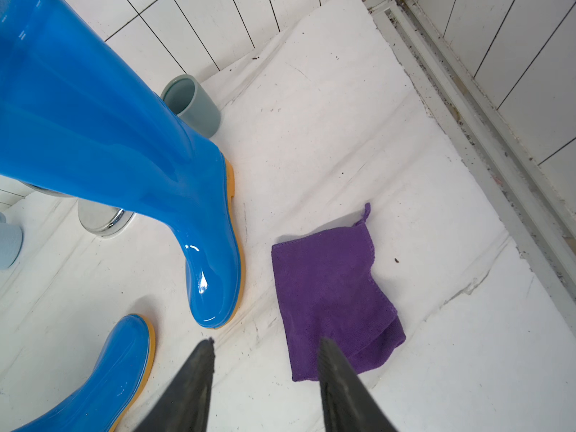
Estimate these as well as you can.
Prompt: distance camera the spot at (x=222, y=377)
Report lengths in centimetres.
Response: About 30.9 cm

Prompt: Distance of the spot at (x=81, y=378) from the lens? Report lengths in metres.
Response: About 0.372 m

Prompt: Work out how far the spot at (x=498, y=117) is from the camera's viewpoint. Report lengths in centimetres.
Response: About 31.4 cm

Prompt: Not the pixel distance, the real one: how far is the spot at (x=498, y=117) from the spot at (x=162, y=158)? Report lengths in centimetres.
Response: About 39.8 cm

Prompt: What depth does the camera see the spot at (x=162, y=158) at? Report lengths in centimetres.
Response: About 25.9 cm

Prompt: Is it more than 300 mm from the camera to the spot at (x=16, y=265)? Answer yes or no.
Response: Yes

